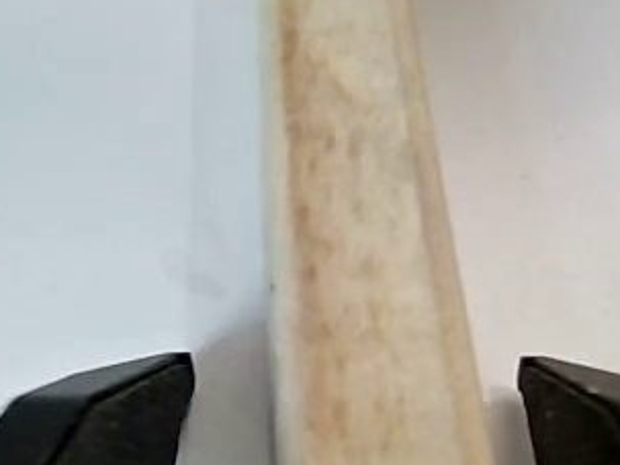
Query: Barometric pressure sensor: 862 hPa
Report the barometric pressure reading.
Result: 862 hPa
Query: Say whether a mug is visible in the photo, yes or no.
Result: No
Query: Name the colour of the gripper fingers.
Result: Black
Query: In this picture, how far from the camera is the point at (367,289)? Write numbers in words.
Result: Eight centimetres.
Query: Distance to pixel (367,39) exceeds distance to pixel (277,349) by how much? Write numbers in words.
Result: Two centimetres.
Query: What is the distance between the camera and pixel (571,168)? Write numbers in words.
Result: Thirteen centimetres.
Query: Need depth of pixel (320,173) from the camera. Write numbers in words.
Result: Nine centimetres.
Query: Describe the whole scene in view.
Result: A long, pale strip that looks like wood, with brownish streaks and flecks, runs from the top of the view to the bottom. It lies against a plain, light background. Dark gripper fingers show at the lower left and lower right corners.
